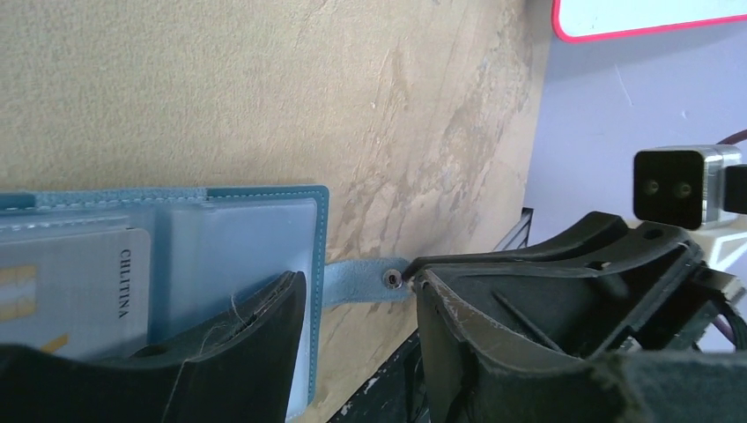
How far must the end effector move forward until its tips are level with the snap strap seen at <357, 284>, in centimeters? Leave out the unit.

3.1

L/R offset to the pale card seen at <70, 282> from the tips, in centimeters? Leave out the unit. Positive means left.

6.1

